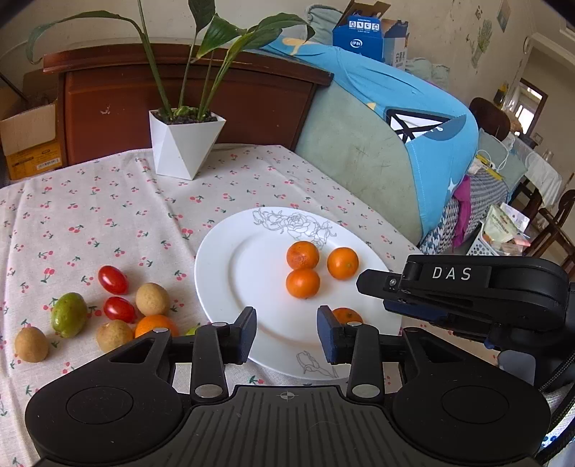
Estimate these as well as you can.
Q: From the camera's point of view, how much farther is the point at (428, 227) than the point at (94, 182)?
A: 12.7 cm
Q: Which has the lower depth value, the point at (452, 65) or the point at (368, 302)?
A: The point at (368, 302)
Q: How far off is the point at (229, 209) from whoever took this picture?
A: 31.9 cm
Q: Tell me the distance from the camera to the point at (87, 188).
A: 27.0 cm
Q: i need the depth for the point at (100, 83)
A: 23.7 cm
